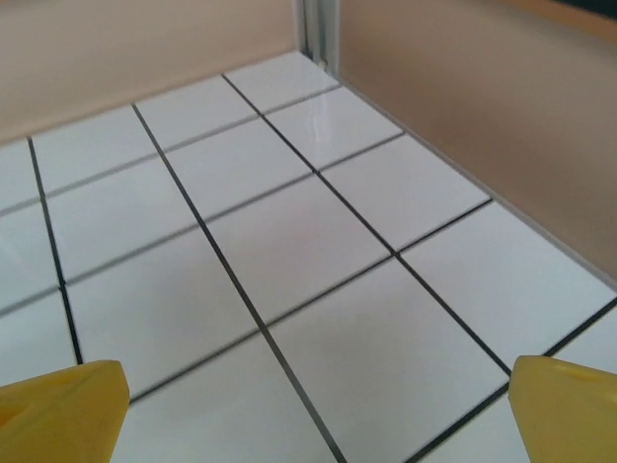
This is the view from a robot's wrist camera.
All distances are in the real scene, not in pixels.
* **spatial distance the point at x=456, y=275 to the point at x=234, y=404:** 6.1 inches
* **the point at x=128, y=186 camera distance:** 12.6 inches
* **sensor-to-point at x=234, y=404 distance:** 8.0 inches
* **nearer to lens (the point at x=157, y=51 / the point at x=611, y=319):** The point at x=611, y=319
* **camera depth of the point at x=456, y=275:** 9.8 inches
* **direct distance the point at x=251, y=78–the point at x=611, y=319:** 14.9 inches
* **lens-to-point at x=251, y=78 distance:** 16.6 inches
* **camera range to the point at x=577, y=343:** 8.5 inches
